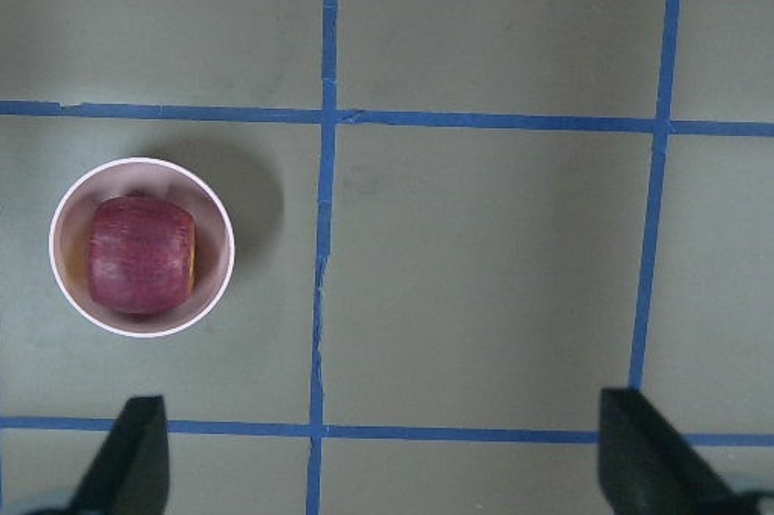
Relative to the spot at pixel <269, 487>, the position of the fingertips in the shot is higher.
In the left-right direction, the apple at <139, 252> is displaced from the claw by 13.4 centimetres left.
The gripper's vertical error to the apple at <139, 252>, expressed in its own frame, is 3.7 centimetres down.
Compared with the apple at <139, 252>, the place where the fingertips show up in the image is lower.
